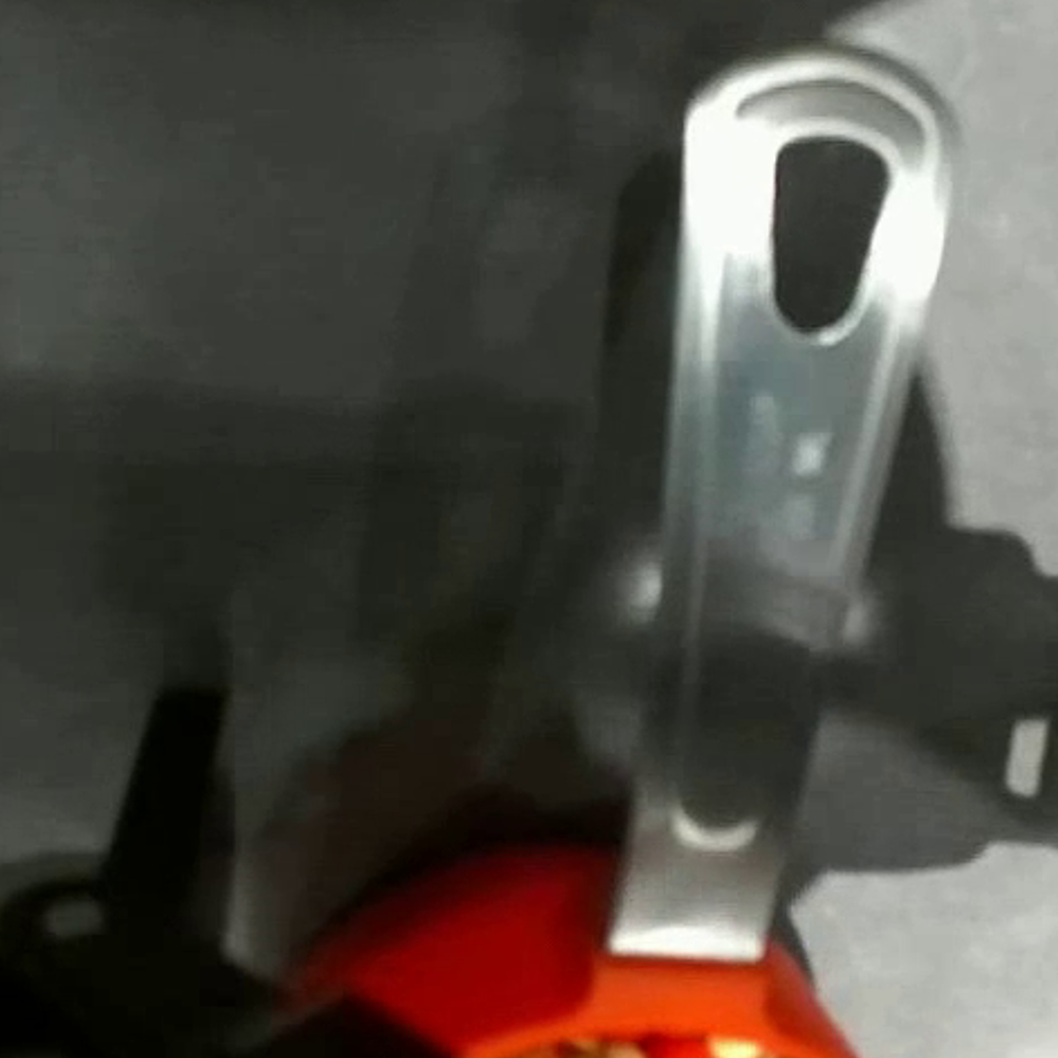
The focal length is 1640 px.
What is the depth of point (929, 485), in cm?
15.9
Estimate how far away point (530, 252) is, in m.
0.147
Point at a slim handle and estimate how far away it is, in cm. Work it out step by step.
Location: (783, 395)
Edge pixels: (742, 960), (827, 49)
Apparent span = sqrt((827 - 742)^2 + (960 - 49)^2) = 915 px
Physical span ≈ 8.0 cm
Distance from the camera = focal length * physical span / apparent span = 1640 * 8.0 / 915 = 14.3 cm
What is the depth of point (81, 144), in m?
0.140
